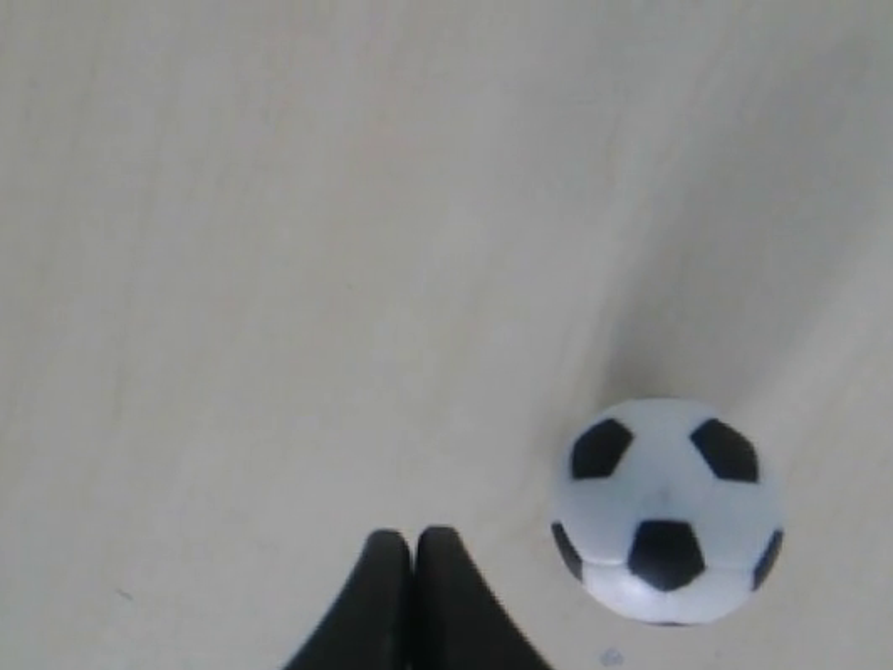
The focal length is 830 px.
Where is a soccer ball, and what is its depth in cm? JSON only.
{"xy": [667, 512], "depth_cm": 11.2}
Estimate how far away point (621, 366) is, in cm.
14.2
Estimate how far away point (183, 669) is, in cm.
15.7
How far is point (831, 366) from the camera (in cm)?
14.3
